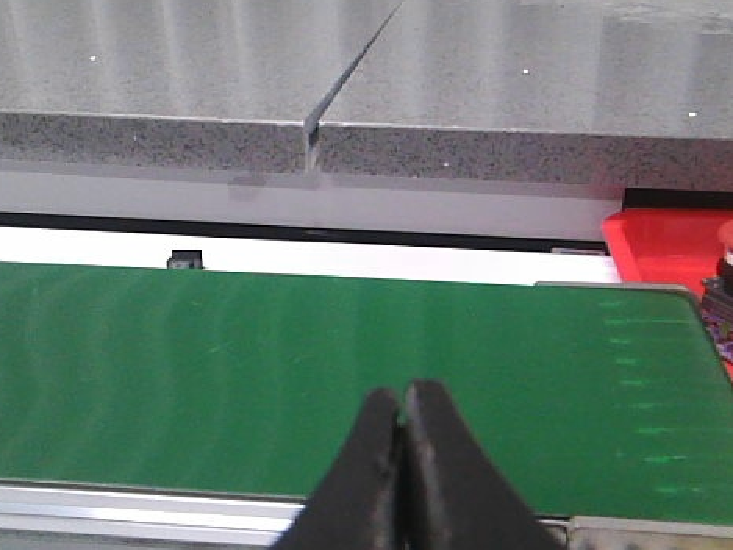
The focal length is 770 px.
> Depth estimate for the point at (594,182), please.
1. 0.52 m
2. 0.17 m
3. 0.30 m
1. 0.52 m
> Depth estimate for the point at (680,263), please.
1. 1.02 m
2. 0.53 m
2. 0.53 m
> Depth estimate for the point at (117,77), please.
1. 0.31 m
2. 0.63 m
2. 0.63 m
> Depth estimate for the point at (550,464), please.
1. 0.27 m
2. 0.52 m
1. 0.27 m
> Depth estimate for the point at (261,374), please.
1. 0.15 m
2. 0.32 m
2. 0.32 m
